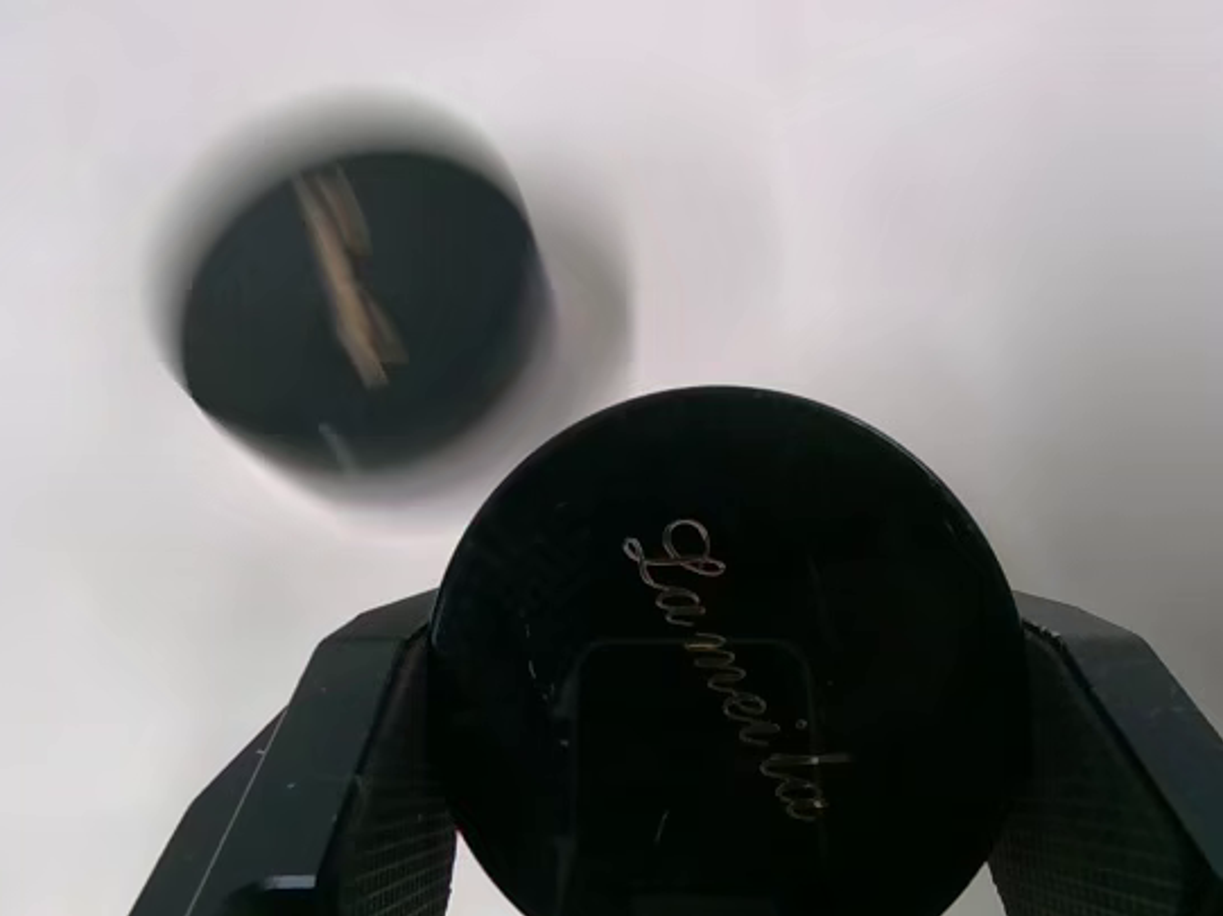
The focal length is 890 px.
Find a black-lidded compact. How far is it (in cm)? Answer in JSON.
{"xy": [729, 679], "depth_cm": 7.6}
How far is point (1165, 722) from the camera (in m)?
0.063
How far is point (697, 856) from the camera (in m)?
0.076
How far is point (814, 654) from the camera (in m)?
0.075
